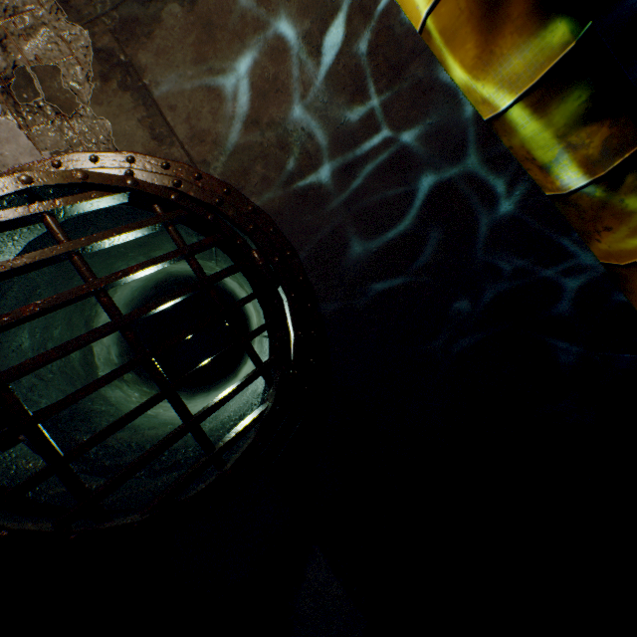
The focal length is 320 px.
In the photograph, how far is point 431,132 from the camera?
7.54 ft

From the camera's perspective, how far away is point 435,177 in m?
2.41

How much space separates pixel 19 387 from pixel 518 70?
14.5ft

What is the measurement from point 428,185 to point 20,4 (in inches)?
142

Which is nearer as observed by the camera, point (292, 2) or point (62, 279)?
point (292, 2)

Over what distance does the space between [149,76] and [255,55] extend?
37.5 inches

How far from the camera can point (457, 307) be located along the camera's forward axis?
2.73m

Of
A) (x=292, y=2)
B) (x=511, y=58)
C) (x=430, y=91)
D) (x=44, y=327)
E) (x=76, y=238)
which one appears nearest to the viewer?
(x=511, y=58)

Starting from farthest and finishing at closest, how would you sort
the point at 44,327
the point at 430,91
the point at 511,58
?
the point at 44,327
the point at 430,91
the point at 511,58

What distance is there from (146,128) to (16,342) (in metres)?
2.45

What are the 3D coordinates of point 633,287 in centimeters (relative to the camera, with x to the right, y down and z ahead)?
(153, -15, 155)

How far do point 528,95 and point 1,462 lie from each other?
3.92m

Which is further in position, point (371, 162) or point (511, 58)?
point (371, 162)

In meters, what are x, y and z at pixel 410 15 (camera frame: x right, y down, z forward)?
(0.39, -1.29, 1.35)

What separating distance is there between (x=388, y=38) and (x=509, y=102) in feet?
4.59

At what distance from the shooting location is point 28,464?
2.57 m

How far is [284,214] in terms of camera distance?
2908 mm

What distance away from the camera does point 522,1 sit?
1.13 m

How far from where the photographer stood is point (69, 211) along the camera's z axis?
229cm

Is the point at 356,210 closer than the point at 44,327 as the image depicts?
Yes

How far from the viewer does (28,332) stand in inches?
132

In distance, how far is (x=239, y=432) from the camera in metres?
2.54

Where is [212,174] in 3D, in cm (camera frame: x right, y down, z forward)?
(-96, -130, 288)
